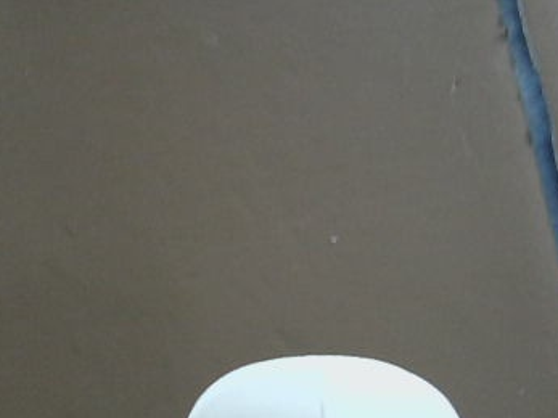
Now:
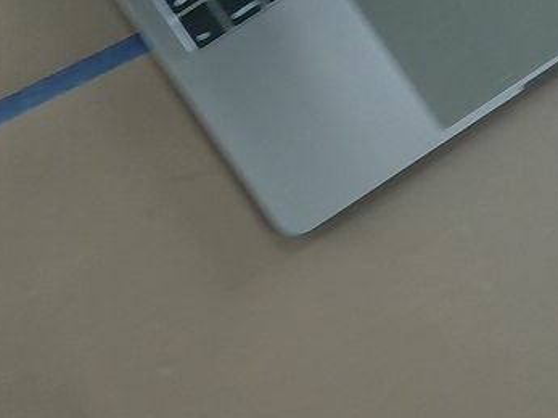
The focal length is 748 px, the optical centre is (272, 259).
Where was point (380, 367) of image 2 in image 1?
[57, 95]
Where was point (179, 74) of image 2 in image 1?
out of view
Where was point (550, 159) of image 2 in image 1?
out of view
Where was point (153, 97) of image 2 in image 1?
out of view
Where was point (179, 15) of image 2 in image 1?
out of view
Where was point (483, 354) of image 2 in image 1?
[187, 114]
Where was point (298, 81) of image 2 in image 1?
out of view
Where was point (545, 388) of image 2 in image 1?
[252, 173]
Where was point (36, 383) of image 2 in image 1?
out of view
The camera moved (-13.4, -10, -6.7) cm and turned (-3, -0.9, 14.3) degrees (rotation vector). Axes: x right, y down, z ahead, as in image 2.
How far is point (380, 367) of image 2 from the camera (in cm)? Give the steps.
In image 1: (57, 95)
Lens distortion: small
Corrected for the turn = (57, 95) rotated by (3, 0.9, -14.3) degrees = (28, 112)
Shift in x = 28 - 380 = -352 px
Pixels from centre = 28 - 272 = -244 px
Depth = (focal length * move right - pixels from centre * move ahead) / shift = (748 * (-13.4) - (-244) * (-6.7)) / (-352) = (-10023.2 - 1634.8) / (-352) = -11658 / (-352) = 33.1 cm
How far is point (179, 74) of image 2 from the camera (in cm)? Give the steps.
In image 1: out of view, so can't triangulate
Estimated depth: about 33.6 cm
